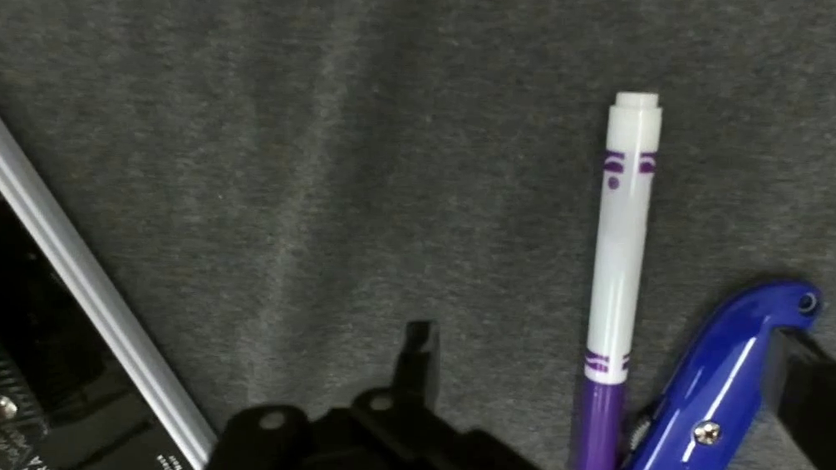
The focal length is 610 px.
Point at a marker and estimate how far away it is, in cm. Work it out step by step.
Pixel: (636, 110)
Edge pixels: (592, 284), (638, 289)
Span in pixels = sqrt((638 - 592)**2 + (289 - 284)**2) = 46 px
Real span ~ 1.5 cm
Depth = focal length * real span / span in pixels = 610 * 1.5 / 46 = 19.9 cm
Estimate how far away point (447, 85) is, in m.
0.19
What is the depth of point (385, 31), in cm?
18.8
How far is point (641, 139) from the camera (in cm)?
18.3
